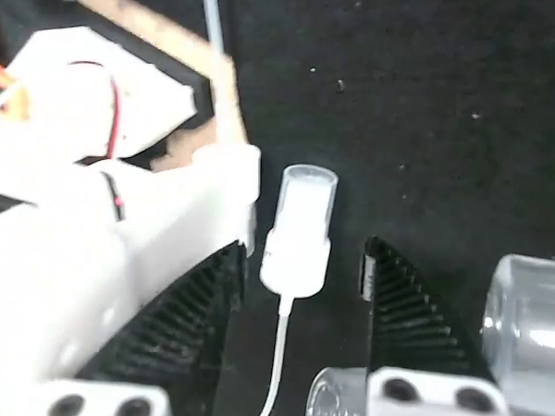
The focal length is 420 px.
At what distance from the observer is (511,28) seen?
0.357 ft

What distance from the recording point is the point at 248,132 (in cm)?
14.9

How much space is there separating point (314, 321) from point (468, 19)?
121 mm

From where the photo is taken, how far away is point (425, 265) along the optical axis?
0.148 m

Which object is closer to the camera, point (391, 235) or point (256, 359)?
point (391, 235)

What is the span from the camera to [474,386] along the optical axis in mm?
78

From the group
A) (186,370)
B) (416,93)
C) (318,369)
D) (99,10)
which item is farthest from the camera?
(318,369)

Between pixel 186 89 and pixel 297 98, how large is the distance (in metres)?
0.039

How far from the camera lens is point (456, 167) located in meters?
0.130

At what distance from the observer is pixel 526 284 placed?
12.0cm

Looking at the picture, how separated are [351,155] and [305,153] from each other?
1.6 centimetres

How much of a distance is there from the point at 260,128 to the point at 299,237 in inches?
1.58

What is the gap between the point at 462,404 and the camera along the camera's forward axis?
0.075m

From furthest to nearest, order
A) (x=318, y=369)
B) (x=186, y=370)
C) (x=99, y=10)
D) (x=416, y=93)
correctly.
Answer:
1. (x=318, y=369)
2. (x=99, y=10)
3. (x=416, y=93)
4. (x=186, y=370)

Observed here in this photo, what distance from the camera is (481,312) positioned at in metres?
0.148

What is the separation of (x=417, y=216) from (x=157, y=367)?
94 mm

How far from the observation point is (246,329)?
0.625ft

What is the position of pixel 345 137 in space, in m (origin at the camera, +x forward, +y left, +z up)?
(0.137, -0.022, 0.023)

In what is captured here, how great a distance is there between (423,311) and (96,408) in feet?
0.234

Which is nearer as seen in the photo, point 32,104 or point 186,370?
point 186,370

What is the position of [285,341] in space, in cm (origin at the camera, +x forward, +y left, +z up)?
(18.5, -0.3, -5.8)

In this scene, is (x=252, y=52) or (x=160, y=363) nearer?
(x=160, y=363)

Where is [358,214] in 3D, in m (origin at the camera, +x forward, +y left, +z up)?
(0.148, -0.028, -0.002)
